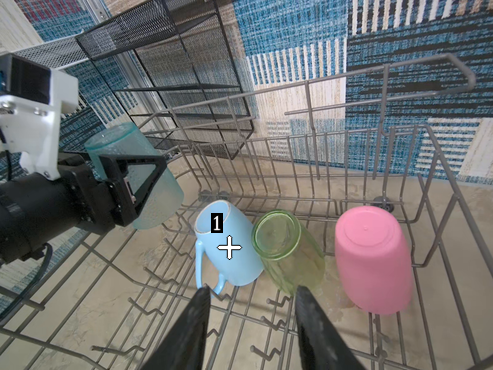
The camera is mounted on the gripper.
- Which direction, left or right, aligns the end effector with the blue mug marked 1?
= left
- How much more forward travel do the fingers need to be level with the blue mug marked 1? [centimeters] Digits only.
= 14.7
